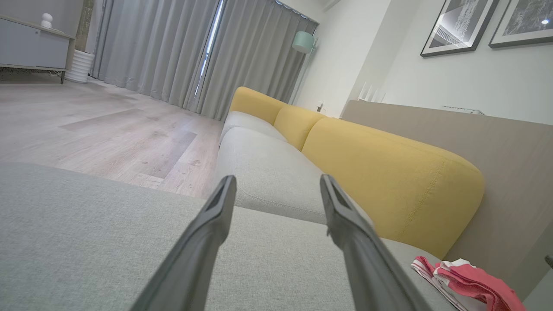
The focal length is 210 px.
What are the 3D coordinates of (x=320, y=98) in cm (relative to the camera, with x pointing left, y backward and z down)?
(-51.6, -244.7, -77.2)

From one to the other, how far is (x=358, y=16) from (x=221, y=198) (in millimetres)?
2730

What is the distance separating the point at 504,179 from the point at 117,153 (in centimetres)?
182.4

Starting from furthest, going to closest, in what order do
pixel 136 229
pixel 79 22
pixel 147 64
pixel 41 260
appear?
pixel 147 64, pixel 79 22, pixel 136 229, pixel 41 260

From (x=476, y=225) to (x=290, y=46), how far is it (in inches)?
133.79

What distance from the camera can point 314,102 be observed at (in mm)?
2583

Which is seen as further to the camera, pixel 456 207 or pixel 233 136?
pixel 233 136

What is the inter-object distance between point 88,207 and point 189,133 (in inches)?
78.41

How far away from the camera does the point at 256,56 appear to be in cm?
331.0

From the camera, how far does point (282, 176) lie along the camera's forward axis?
2.545ft

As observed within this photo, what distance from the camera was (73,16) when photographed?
2161mm

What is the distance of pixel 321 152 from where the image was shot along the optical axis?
1.42 metres

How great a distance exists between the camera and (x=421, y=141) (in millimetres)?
1103

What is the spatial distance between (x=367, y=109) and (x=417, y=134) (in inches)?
21.60

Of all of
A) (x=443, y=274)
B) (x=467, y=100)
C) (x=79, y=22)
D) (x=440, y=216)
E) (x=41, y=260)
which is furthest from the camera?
(x=79, y=22)

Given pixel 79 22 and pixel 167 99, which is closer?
pixel 79 22

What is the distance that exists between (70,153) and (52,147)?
3.44 inches

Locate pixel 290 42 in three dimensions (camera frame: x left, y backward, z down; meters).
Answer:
(-0.236, -3.349, -1.954)

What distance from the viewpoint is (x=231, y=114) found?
2364 millimetres

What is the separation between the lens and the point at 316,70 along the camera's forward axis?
2815mm

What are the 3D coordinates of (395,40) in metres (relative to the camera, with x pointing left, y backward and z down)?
(-1.030, -1.785, -1.072)

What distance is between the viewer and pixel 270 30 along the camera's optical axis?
3.23 metres

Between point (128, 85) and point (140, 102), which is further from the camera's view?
point (128, 85)
